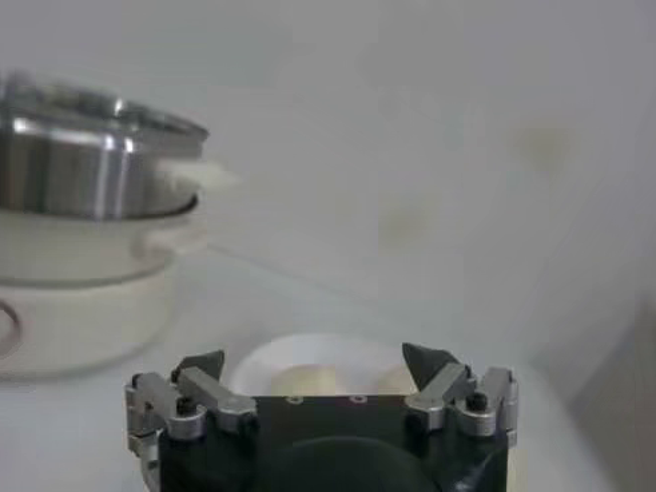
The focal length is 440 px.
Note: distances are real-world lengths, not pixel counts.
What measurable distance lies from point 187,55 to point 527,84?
518 mm

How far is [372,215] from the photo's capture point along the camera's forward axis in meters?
0.68

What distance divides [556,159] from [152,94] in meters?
0.64

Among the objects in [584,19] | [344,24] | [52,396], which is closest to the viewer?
[52,396]

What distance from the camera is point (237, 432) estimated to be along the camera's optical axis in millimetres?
144

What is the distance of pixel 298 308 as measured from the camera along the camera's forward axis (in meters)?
0.67

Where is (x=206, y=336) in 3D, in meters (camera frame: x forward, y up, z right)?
(0.461, -0.096, -0.131)

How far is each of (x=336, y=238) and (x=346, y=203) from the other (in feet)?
0.19

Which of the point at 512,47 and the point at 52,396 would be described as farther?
the point at 512,47

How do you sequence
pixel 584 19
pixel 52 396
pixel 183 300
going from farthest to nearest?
1. pixel 584 19
2. pixel 183 300
3. pixel 52 396

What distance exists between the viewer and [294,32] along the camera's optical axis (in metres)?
0.67

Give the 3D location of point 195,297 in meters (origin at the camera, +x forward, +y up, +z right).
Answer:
(0.523, -0.062, -0.161)

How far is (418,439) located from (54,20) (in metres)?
0.93

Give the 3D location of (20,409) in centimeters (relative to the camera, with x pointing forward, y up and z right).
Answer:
(28.1, -11.2, -21.0)

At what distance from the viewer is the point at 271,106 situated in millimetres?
696

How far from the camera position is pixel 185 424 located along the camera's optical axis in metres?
0.14

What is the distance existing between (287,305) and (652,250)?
0.49m

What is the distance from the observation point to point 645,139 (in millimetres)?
583

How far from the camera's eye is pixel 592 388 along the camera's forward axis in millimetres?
648

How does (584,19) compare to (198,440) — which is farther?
(584,19)

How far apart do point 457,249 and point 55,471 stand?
0.55 meters

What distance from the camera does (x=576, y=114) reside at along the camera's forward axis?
596 mm
